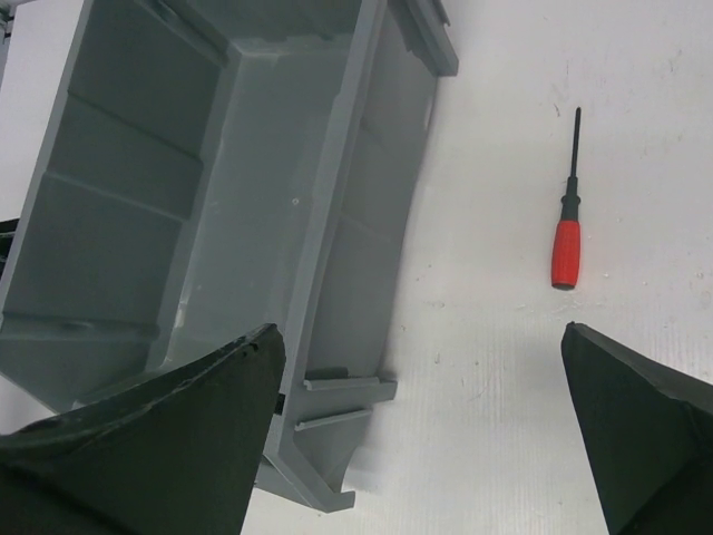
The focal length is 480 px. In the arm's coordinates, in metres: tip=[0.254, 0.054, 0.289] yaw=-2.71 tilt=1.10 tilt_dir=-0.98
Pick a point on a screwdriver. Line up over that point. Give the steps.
Screwdriver: at (567, 244)
Spot straight below the gripper: (527, 352)
Offset right in the picture ~ 0.038 m
Offset up in the picture ~ 0.086 m
Picture right, in the arm's axes = (cos(yaw), sin(yaw)) = (cos(-2.71), sin(-2.71)) = (-0.908, -0.418)
Picture up, in the arm's axes = (-sin(yaw), cos(yaw)) = (0.418, -0.908)
Move = offset right * picture right + offset up * picture up = 0.038 * (-0.908, -0.418) + 0.086 * (0.418, -0.908) = (0.001, -0.094) m
Goal = tip + move = (0.254, 0.054) + (0.001, -0.094) = (0.255, -0.040) m
Length of the move = sqrt(0.001**2 + (-0.094)**2) = 0.094 m
Lined up already (within 0.02 m)? 0.094 >= 0.02, so no
